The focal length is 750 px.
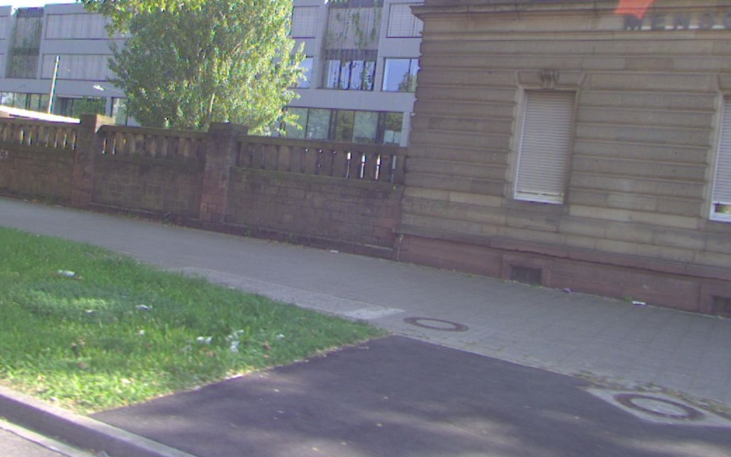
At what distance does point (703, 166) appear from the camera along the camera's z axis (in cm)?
1358

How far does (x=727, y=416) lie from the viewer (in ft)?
22.2

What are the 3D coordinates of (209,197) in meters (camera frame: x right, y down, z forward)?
(-3.90, -0.73, 18.18)

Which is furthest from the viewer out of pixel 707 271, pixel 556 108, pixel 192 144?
pixel 192 144

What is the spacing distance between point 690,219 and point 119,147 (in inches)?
552

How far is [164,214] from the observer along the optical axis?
1883cm

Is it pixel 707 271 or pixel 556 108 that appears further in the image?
pixel 556 108

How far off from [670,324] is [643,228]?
264 cm

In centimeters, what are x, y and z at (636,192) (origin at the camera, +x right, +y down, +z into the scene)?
(486, -64, 1406)

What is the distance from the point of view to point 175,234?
16313 mm

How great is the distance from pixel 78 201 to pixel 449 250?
10.8 m

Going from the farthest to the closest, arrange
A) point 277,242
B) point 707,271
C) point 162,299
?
point 277,242 → point 707,271 → point 162,299

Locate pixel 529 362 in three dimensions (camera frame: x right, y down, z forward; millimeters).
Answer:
(1628, 1294, 7739)

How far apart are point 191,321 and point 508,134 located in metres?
9.69

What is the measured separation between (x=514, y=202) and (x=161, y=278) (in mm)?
8109

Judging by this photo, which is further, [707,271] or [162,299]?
[707,271]

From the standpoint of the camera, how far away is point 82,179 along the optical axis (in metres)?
20.2

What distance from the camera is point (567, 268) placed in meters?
14.5

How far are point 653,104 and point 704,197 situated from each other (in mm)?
1792

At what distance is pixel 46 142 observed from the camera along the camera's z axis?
2131cm

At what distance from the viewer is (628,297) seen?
549 inches

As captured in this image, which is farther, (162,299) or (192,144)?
(192,144)

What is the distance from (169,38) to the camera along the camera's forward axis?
32116 mm
